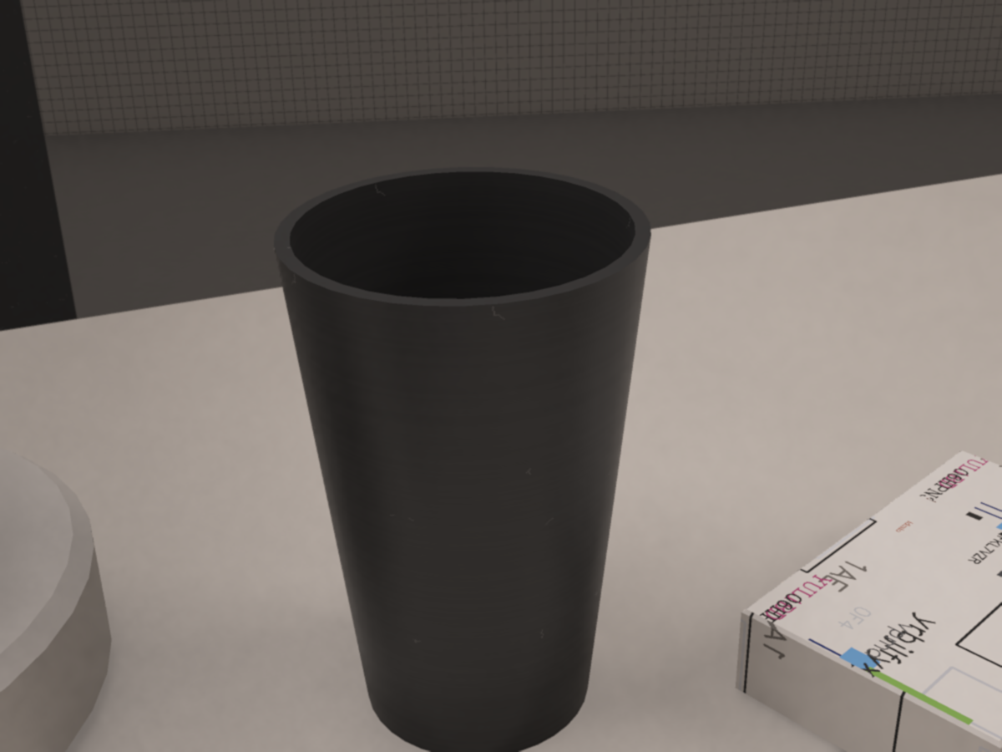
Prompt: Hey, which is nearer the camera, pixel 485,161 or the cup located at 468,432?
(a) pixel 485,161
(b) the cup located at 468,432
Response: (b)

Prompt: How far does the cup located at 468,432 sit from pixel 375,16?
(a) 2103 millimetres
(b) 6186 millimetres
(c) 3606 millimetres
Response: (c)

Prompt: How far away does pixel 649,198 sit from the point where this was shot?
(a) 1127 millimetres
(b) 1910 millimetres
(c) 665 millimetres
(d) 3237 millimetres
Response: (d)

